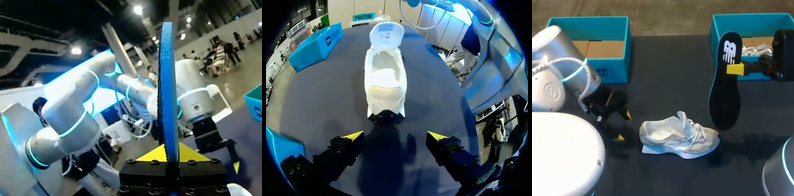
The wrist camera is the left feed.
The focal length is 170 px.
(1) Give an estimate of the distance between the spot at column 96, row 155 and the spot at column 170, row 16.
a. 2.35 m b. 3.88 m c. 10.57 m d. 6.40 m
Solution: d
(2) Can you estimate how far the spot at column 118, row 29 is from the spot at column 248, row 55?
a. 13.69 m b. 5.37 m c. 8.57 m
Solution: b
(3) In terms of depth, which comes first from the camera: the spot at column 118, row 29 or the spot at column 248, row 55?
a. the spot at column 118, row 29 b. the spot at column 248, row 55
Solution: b
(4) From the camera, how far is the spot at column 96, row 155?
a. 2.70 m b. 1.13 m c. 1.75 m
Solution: c
